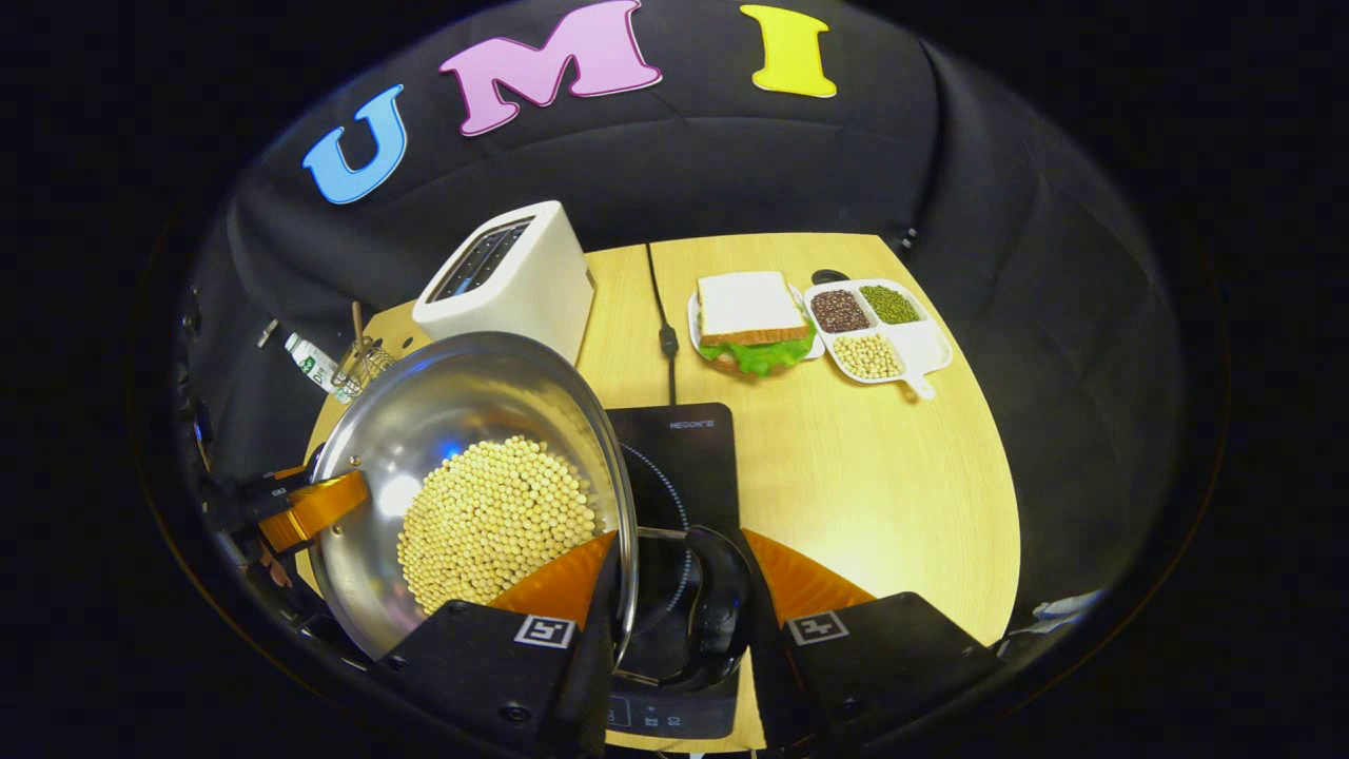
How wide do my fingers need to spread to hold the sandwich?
I'd estimate 10.8 centimeters.
